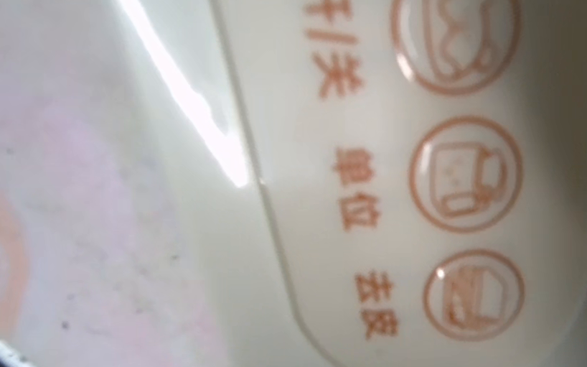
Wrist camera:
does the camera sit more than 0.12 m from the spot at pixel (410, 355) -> nope
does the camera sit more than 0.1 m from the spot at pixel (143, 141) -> nope
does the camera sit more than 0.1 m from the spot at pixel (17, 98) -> nope
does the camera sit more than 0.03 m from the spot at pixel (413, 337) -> yep
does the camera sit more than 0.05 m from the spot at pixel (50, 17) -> yep
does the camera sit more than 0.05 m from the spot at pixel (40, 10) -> yep
